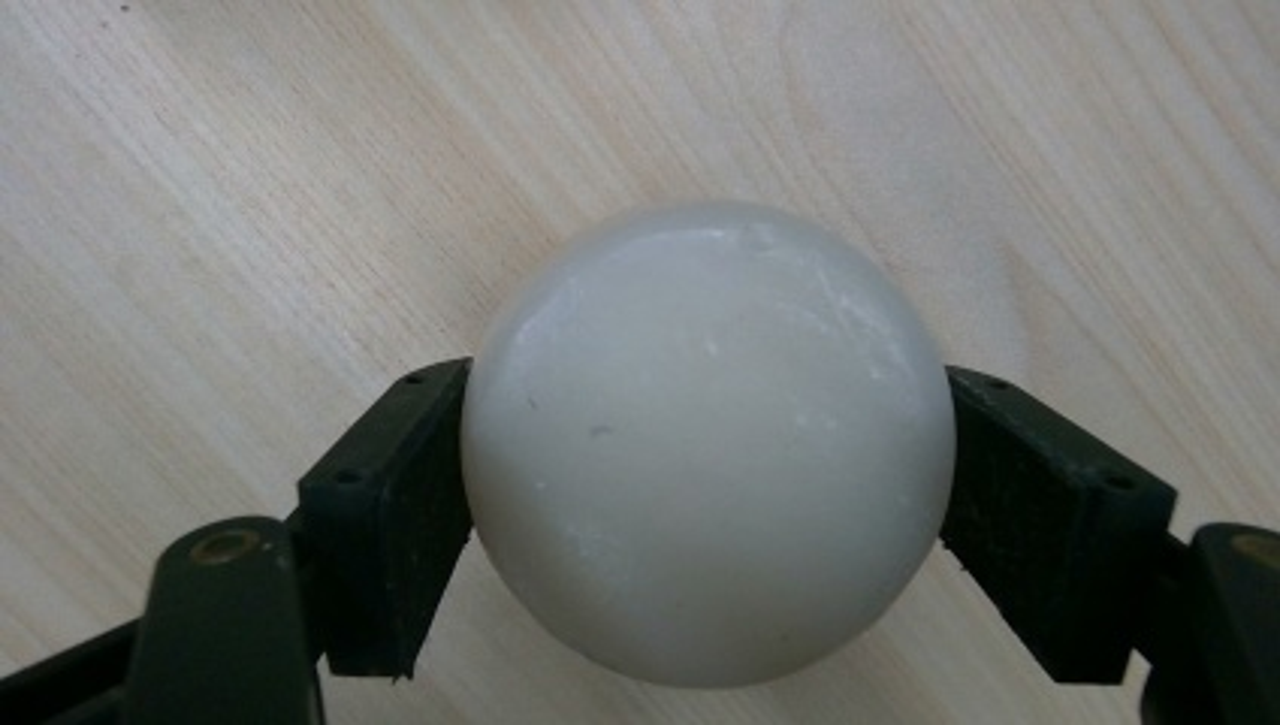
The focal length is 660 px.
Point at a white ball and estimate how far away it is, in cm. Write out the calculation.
Location: (707, 427)
Edges: (539, 614), (881, 272)
Size in pixels = √((881 − 539)² + (614 − 272)²) = 484 px
Real size ≈ 6.0 cm
Distance from the camera = focal length × real size ÷ size in pixels = 660 × 6.0 ÷ 484 = 8.2 cm
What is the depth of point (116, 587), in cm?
13.5
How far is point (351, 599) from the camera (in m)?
0.067
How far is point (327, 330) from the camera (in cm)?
13.1
